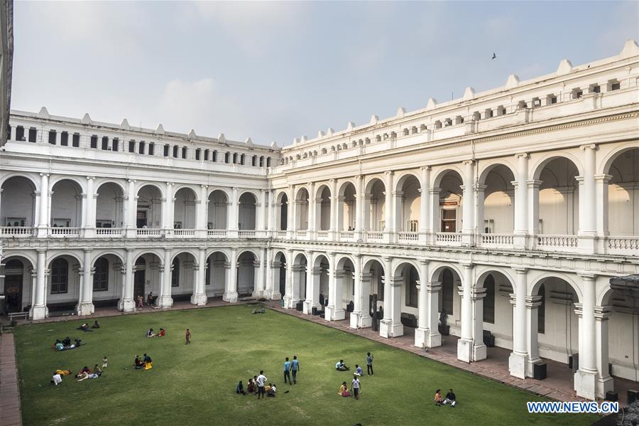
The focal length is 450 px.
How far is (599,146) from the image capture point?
21.5m

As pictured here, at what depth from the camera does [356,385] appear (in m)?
20.4

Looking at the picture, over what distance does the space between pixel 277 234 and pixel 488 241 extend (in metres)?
24.8

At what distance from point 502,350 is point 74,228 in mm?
33985

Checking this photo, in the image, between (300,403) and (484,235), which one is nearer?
(300,403)

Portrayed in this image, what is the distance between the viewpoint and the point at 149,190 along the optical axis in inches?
1735

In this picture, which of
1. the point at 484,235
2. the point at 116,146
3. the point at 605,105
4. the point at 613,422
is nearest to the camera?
the point at 613,422

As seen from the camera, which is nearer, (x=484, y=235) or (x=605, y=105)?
(x=605, y=105)

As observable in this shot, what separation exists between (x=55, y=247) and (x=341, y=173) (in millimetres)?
23705

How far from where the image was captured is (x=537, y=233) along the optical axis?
79.7ft

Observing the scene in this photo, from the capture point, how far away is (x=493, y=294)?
3039cm

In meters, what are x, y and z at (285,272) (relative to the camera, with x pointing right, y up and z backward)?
(-3.53, -6.16, -46.69)

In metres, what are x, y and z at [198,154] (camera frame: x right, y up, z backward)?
(-12.60, 6.06, -46.47)

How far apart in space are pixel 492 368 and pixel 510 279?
513 cm

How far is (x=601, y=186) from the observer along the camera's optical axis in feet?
69.9

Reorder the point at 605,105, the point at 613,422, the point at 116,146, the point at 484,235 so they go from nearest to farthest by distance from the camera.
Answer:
the point at 613,422, the point at 605,105, the point at 484,235, the point at 116,146

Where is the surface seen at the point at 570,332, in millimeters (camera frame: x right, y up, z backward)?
(14688, -6981, -26125)

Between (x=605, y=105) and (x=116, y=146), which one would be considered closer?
(x=605, y=105)

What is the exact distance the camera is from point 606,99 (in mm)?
21219

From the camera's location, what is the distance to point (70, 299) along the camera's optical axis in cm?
3981

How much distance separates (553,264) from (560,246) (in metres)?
1.08

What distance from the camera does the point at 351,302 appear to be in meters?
40.7

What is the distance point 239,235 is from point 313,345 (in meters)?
20.1
